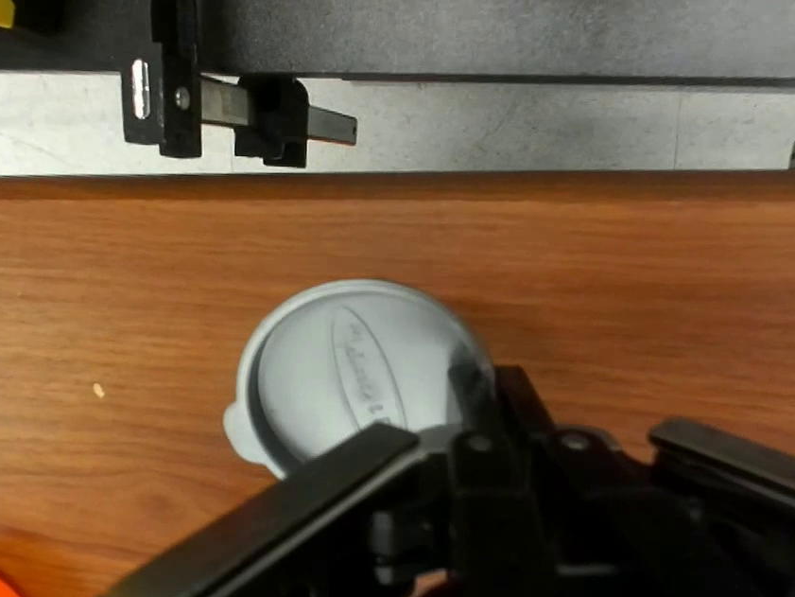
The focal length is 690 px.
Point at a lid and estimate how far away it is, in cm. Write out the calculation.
Pixel: (354, 351)
Edge pixels: (235, 401), (467, 329)
Size in pixels = sqrt((467 - 235)^2 + (401 - 329)^2) = 243 px
Physical size: about 6.6 cm
Distance = focal length * physical size / size in pixels = 690 * 6.6 / 243 = 18.7 cm
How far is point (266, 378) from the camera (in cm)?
19.3
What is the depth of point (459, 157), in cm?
92.6
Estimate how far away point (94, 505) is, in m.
0.277
